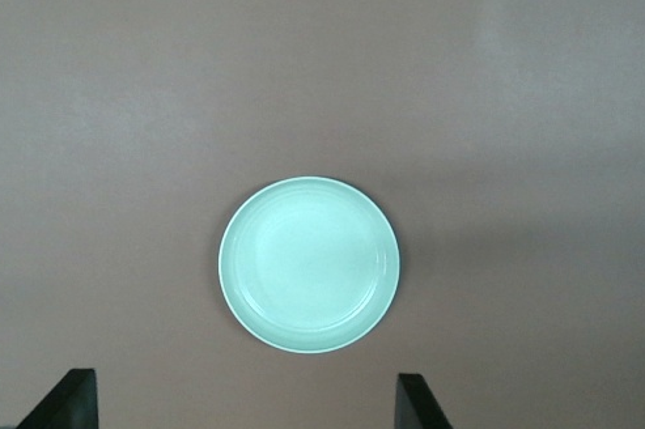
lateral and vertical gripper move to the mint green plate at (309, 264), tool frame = Right 0.043 metres, down 0.041 metres.
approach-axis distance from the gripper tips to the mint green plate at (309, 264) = 0.419 metres.
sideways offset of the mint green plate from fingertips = Right 0.043 metres.
